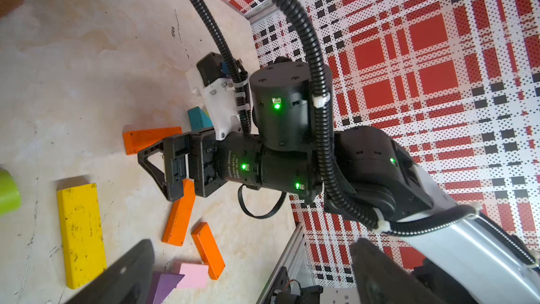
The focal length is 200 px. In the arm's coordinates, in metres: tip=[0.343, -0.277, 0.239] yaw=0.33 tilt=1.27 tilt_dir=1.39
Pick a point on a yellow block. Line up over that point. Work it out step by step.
Yellow block: pixel (84, 256)
Going straight down, the gripper lands at: (65, 255)
Gap right in the image ~ 0.015 m
Gap up in the image ~ -0.001 m
Image right, in the arm's axes = (cos(yaw), sin(yaw)) = (cos(0.33), sin(0.33)) = (0.946, 0.324)
Image up, in the arm's axes = (-sin(yaw), cos(yaw)) = (-0.324, 0.946)
Move = gap right * image right + gap up * image up = 0.015 * (0.946, 0.324) + (-0.001) * (-0.324, 0.946) = (0.015, 0.004) m
Target = tip + move = (0.343, -0.277) + (0.015, 0.004) = (0.358, -0.273) m
Length of the move = sqrt(0.015**2 + 0.004**2) = 0.016 m
Already lined up (within 0.02 m)? 0.016 < 0.02, so yes
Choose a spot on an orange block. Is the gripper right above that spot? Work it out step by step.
Orange block: pixel (203, 239)
Going straight down, the gripper lands at: (65, 255)
Gap right in the image ~ 0.182 m
Gap up in the image ~ 0.024 m
Image right, in the arm's axes = (cos(yaw), sin(yaw)) = (cos(0.33), sin(0.33)) = (0.946, 0.324)
Image up, in the arm's axes = (-sin(yaw), cos(yaw)) = (-0.324, 0.946)
Move = gap right * image right + gap up * image up = 0.182 * (0.946, 0.324) + 0.024 * (-0.324, 0.946) = (0.164, 0.082) m
Target = tip + move = (0.343, -0.277) + (0.164, 0.082) = (0.507, -0.195) m
Length of the move = sqrt(0.164**2 + 0.082**2) = 0.183 m
Lined up (within 0.02 m)? 0.183 >= 0.02, so no
